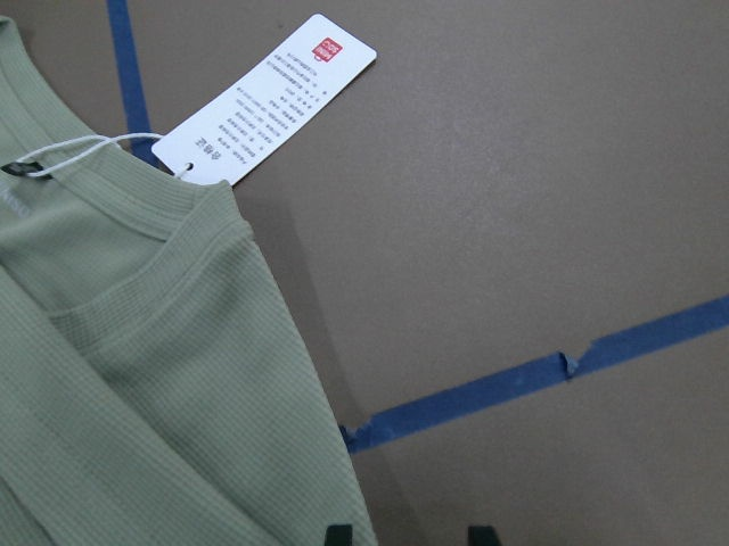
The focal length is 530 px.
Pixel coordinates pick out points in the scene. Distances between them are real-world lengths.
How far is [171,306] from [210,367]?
0.094 feet

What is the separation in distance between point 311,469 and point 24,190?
0.566ft

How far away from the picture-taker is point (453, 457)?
168 mm

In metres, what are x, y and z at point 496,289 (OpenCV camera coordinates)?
(0.047, 0.007, 0.190)

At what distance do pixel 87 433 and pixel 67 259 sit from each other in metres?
0.07

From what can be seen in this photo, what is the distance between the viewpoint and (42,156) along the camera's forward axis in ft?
0.76

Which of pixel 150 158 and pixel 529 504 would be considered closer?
pixel 529 504

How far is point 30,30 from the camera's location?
0.865 feet

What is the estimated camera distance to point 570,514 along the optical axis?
0.16 meters

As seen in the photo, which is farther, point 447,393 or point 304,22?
point 304,22

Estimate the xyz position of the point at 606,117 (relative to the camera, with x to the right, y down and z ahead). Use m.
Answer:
(0.097, -0.062, 0.212)

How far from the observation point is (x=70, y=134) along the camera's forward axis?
0.772 feet

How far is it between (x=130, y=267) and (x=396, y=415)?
0.12 metres

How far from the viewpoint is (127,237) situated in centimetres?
21.3

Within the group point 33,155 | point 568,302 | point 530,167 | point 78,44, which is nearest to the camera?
point 568,302

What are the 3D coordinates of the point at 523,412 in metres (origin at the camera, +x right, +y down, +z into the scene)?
(0.052, 0.046, 0.173)

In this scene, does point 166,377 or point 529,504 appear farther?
point 166,377

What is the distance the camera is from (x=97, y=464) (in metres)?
0.18

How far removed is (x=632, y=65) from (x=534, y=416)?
15.3cm

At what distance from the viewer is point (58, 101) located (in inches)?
9.59

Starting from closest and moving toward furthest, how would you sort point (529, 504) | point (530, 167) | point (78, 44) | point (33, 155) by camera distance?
point (529, 504) → point (530, 167) → point (33, 155) → point (78, 44)

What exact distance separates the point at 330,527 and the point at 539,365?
0.279ft

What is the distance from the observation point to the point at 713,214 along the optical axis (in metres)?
0.19
